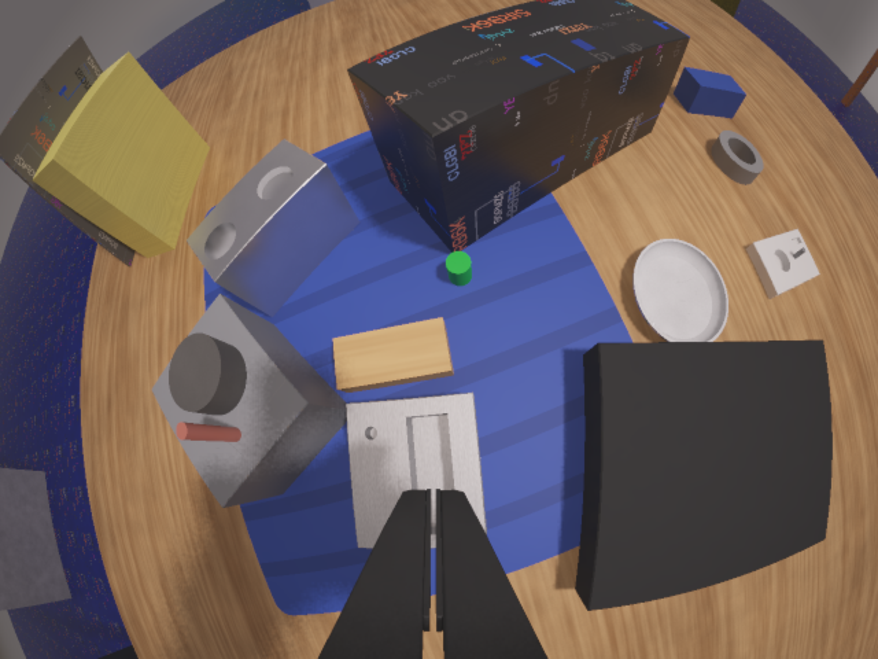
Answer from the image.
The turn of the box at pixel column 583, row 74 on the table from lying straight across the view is 35°.
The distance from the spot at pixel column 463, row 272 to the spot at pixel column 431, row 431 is 9 cm.
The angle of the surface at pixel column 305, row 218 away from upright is 0°.
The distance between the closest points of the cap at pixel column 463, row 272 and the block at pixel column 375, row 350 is 3 cm.
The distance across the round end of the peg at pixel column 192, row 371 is 4 cm.
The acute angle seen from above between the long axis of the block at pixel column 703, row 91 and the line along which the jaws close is 8°.
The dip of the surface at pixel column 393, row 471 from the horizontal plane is 0°.
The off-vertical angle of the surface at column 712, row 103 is 0°.
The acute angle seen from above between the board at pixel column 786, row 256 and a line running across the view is 15°.
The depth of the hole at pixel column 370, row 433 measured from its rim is 1 cm.
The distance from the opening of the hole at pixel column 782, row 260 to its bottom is 1 cm.
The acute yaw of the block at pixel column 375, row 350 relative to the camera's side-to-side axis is 9°.
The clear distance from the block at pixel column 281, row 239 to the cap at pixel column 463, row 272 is 8 cm.
